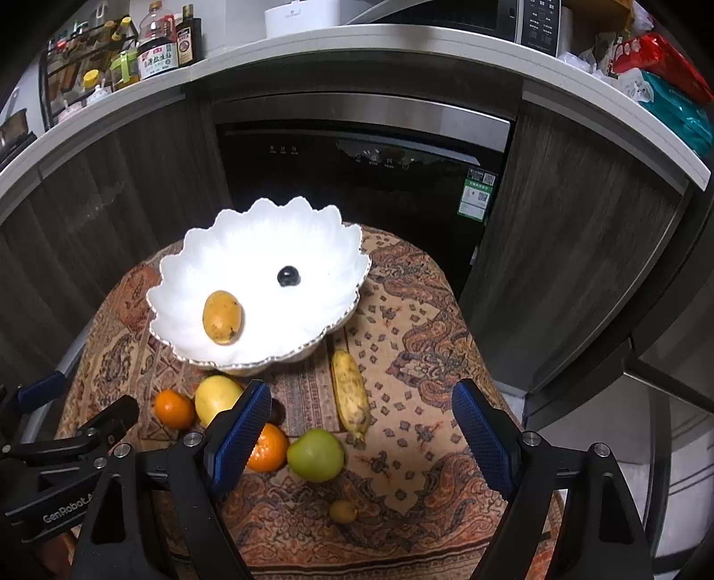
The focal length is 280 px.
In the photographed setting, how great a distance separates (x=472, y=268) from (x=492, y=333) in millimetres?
186

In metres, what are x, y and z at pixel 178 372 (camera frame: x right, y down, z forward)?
(-0.224, 0.080, 0.280)

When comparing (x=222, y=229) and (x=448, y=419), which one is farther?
(x=222, y=229)

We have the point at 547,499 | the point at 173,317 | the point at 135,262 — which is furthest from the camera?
the point at 135,262

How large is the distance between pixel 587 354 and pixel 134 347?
2.857 feet

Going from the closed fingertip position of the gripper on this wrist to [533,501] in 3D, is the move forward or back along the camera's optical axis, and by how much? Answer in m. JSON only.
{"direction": "back", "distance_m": 0.084}

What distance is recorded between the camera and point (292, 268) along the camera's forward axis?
351mm

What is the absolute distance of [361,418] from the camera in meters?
0.24

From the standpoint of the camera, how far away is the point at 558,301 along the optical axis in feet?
1.43

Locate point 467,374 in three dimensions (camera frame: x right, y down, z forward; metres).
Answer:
(0.125, 0.078, 0.298)

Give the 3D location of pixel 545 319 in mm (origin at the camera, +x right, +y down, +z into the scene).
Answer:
(385, 24, 480)

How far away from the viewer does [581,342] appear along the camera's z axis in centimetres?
46.8

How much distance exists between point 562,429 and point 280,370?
2.192 feet

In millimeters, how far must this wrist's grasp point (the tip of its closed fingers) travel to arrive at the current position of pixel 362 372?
166

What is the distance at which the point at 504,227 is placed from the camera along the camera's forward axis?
0.40 meters

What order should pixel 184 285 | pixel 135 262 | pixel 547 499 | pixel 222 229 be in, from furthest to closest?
pixel 135 262 > pixel 222 229 > pixel 184 285 > pixel 547 499

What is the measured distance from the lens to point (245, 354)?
0.962 ft

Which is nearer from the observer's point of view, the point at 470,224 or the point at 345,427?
the point at 345,427

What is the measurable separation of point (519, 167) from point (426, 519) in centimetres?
44.9

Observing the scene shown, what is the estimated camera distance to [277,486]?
210mm

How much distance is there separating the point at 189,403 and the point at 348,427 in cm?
16.8

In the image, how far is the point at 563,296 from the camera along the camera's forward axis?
42.3 cm

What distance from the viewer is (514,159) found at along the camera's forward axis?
310mm

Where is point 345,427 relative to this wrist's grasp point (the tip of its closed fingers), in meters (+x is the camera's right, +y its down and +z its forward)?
(-0.015, 0.074, 0.108)

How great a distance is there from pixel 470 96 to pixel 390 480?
46.8 cm

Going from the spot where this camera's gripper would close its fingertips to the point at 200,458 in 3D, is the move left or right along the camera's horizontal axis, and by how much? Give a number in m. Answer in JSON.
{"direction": "left", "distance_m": 0.049}

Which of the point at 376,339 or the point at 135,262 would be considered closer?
the point at 376,339
